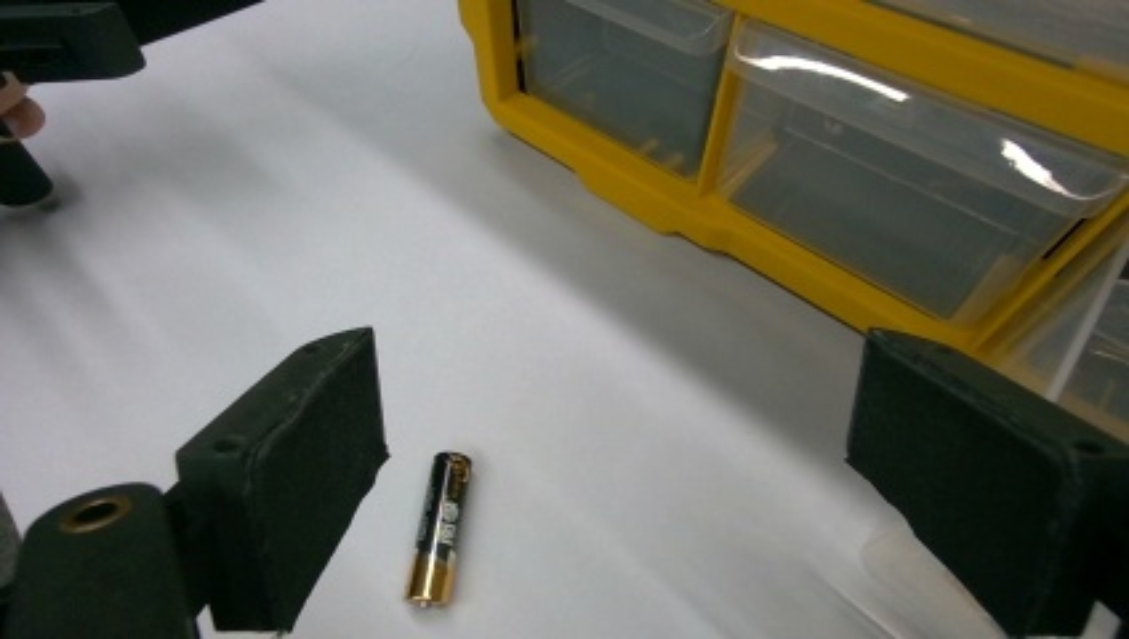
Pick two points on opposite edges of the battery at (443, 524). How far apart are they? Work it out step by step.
Real size ≈ 4.8 cm
Edges: (427, 605), (458, 453)
Apparent size = sqrt((458 - 427)^2 + (605 - 453)^2) = 155 px
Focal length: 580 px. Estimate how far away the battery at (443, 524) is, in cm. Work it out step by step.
Distance from the camera = focal length * real size / apparent size = 580 * 4.8 / 155 = 18.0 cm
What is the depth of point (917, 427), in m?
0.083
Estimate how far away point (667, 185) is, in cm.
26.2
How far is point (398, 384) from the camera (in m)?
0.234
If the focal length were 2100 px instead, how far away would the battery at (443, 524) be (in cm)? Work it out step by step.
Distance from the camera = focal length * real size / apparent size = 2100 * 4.8 / 155 = 65.0 cm
